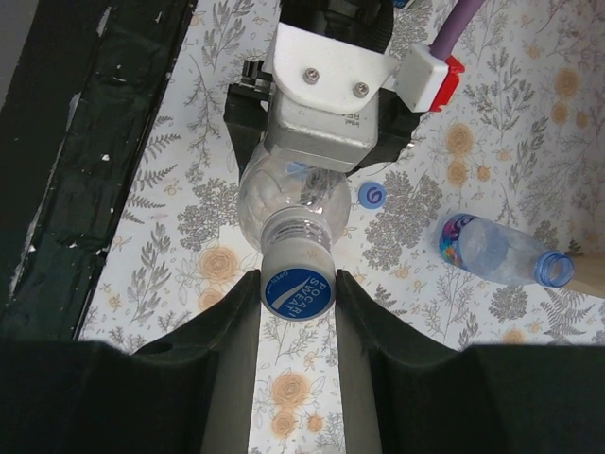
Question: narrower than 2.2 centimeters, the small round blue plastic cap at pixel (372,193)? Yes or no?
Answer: No

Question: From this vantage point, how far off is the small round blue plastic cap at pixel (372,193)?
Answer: 43 centimeters

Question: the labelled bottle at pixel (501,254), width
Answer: 5 centimeters

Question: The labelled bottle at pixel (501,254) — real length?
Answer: 14 centimeters

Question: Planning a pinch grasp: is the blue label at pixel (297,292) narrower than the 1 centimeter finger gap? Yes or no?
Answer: No

